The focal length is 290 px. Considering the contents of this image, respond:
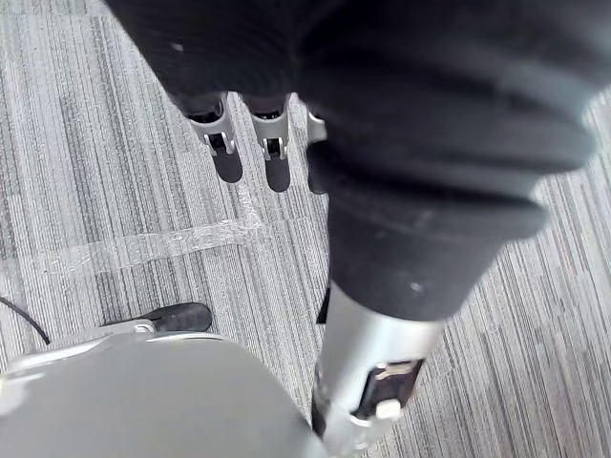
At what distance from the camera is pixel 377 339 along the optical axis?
0.207ft

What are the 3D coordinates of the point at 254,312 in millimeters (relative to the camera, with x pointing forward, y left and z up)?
(575, 118, -151)

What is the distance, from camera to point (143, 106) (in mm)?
562

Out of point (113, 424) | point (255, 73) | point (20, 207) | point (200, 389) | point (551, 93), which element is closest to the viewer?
point (551, 93)

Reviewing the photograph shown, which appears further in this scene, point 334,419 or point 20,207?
point 20,207

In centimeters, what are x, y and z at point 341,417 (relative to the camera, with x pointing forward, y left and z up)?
(8.1, -0.8, -5.1)

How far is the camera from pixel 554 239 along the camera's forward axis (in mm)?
1030

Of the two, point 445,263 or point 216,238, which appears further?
point 216,238

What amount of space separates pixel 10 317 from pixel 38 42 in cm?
48.6

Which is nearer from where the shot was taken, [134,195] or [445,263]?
[445,263]

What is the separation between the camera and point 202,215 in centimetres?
56.9

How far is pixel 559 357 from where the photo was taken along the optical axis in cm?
92.0

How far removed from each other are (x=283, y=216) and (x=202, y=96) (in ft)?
1.754

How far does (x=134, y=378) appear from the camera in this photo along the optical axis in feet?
0.540

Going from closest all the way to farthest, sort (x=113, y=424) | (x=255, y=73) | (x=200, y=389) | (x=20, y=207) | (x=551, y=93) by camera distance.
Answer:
1. (x=551, y=93)
2. (x=255, y=73)
3. (x=200, y=389)
4. (x=113, y=424)
5. (x=20, y=207)

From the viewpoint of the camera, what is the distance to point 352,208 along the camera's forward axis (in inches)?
1.96

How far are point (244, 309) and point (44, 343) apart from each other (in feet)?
1.043

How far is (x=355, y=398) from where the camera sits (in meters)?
0.077

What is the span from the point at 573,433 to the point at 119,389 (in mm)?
1289

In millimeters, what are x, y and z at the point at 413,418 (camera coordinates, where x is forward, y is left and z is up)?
(662, -232, -417)

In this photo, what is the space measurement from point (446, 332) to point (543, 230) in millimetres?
601

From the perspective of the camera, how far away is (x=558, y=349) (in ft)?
3.034

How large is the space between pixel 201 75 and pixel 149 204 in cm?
54.7
